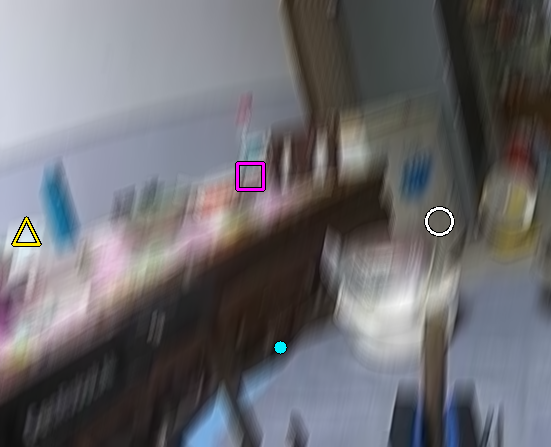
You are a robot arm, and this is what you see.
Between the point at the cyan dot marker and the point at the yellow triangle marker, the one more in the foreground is the point at the cyan dot marker.
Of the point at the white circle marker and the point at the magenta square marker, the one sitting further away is the point at the white circle marker.
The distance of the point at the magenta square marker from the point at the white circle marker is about 1.6 m.
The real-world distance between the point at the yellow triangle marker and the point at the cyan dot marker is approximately 1.0 m.
